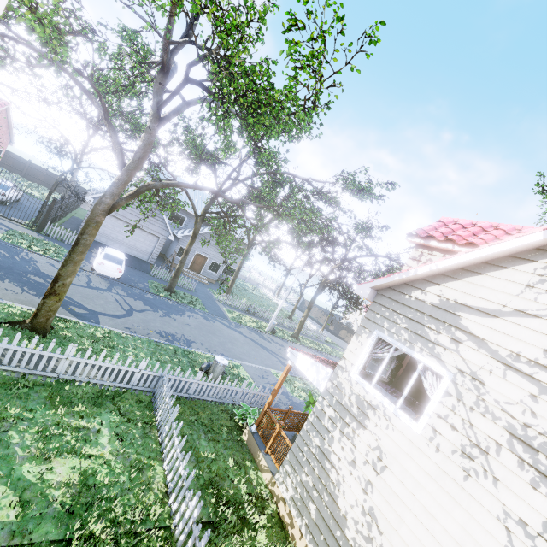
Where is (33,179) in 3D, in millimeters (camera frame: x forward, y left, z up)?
(34938, 30625, 11955)

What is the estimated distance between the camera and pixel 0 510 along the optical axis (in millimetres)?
4504

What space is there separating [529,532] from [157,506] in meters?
6.49

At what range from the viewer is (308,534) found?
6.43m

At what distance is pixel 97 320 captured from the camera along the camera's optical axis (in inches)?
477

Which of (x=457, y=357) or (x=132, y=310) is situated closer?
(x=457, y=357)

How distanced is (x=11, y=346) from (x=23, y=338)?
2165 millimetres

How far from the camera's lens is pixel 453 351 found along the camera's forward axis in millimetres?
5621

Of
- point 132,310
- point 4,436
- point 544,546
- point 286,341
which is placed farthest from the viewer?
point 286,341

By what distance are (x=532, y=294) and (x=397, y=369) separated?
4.77 meters

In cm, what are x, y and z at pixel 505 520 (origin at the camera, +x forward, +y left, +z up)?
(423, -359, -382)

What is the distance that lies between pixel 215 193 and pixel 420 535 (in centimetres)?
1128

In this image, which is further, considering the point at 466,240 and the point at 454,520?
the point at 466,240

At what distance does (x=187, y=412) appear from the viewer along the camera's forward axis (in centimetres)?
914

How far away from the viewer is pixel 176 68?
10.8 meters

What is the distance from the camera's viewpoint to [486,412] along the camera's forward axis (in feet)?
16.0

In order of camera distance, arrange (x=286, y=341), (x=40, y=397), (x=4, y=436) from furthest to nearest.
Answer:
(x=286, y=341) > (x=40, y=397) > (x=4, y=436)

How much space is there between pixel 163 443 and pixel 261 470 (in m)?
3.10

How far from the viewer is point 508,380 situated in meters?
4.81

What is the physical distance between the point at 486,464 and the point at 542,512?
2.47 feet

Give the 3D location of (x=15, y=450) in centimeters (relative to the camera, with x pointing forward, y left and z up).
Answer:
(546, 515, -354)

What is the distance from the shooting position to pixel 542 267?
507cm

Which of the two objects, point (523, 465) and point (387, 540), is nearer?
point (523, 465)
